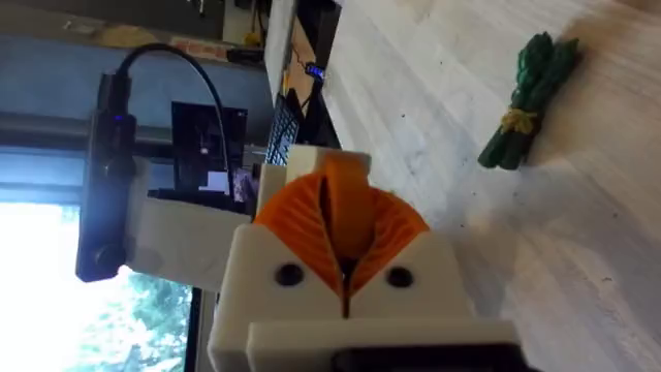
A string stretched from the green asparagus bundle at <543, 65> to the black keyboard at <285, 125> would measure 705 mm.
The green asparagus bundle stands 26 mm high.
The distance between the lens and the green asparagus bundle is 254 mm.
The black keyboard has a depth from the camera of 907 mm.
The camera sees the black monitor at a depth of 2026 mm.
